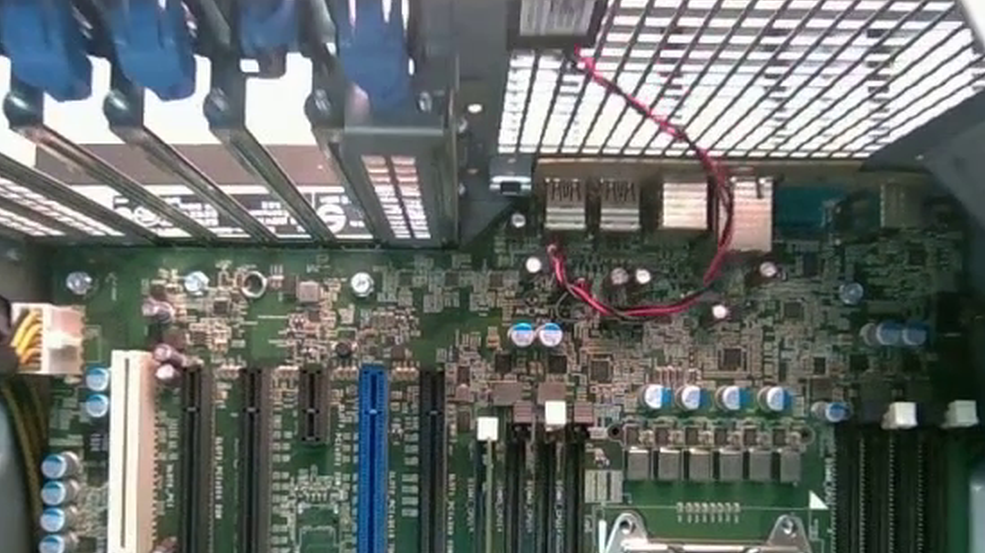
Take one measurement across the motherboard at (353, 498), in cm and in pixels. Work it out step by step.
Actual size ≈ 27.2 cm
Edge pixels: (49, 514), (837, 474)
Apparent size = √((837 − 49)² + (514 − 474)²) = 789 px
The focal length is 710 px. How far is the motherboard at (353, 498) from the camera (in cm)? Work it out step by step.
Distance = focal length × actual size / apparent size = 710 × 27.2 / 789 = 24.5 cm
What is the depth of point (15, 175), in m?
0.172
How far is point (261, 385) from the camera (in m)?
0.238
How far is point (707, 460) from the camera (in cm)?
24.0
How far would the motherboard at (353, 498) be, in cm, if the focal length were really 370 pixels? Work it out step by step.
Distance = focal length × actual size / apparent size = 370 × 27.2 / 789 = 12.8 cm
